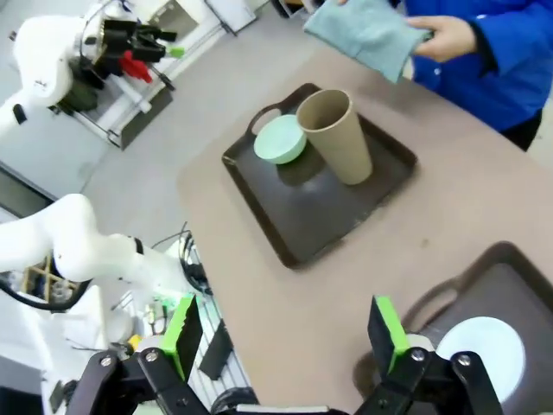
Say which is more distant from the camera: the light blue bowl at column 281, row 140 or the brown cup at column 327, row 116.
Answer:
the light blue bowl
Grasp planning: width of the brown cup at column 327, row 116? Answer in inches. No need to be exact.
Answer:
approx. 3 in
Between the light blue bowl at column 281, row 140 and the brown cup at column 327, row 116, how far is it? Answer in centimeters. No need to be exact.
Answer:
approx. 16 cm
